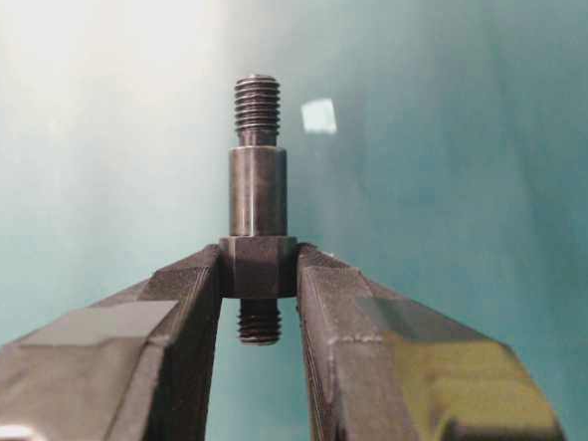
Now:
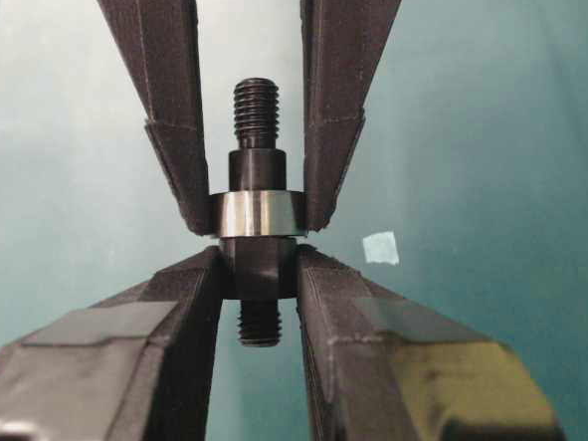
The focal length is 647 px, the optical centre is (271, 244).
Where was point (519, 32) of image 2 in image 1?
out of view
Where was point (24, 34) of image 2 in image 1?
out of view
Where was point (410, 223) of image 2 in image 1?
[349, 96]
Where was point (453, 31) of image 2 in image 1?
out of view
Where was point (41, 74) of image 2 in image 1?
out of view
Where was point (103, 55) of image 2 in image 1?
out of view
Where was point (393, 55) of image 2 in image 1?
out of view
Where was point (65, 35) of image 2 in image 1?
out of view
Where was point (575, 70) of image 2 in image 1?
out of view
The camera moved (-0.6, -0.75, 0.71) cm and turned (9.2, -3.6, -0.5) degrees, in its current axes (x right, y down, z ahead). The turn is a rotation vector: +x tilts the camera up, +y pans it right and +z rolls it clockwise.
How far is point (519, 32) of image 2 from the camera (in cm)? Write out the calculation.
Match in image 1: out of view, so can't triangulate
Depth ≈ 26.0 cm
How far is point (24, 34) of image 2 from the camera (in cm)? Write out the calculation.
Match in image 1: out of view, so can't triangulate
Depth ≈ 31.4 cm
